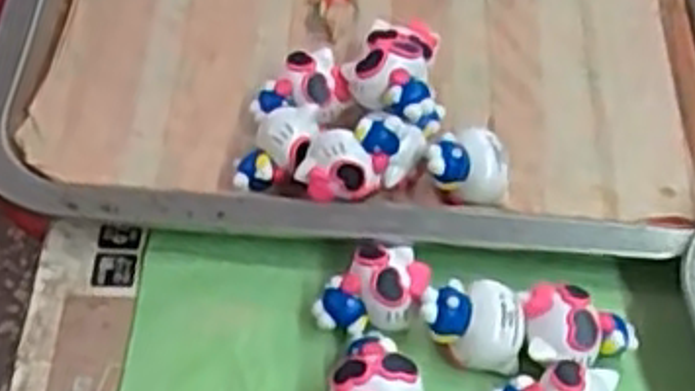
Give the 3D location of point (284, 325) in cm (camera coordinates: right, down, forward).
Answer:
(-1.9, 3.9, 32.8)

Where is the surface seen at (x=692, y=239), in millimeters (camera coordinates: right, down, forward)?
(106, 13, 335)

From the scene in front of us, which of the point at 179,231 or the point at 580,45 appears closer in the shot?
the point at 179,231

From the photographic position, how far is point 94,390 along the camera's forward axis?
312 mm

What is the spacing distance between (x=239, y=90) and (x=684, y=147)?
0.16 m

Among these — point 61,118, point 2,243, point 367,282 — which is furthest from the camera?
point 2,243

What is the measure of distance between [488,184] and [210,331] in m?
0.10

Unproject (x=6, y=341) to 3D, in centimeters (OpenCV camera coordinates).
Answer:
(-37.8, 16.2, 122.4)

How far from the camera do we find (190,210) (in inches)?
13.10

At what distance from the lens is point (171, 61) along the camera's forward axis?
0.40m

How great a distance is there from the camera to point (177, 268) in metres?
0.34

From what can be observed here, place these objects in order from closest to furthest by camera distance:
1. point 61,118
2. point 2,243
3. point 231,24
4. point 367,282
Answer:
point 367,282
point 61,118
point 231,24
point 2,243

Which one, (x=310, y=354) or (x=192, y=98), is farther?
(x=192, y=98)

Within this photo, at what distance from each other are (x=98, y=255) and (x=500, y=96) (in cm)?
15.4

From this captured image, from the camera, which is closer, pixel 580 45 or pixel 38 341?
pixel 38 341

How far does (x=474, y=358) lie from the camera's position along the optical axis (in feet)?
1.04

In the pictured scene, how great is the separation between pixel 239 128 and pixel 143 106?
34 mm

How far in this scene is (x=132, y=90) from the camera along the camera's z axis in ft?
1.26

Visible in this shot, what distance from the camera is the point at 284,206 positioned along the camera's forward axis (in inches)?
13.18

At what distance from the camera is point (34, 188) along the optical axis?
33.5 cm

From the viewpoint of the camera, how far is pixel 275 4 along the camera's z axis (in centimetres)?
42.0

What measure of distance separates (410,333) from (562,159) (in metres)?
0.09
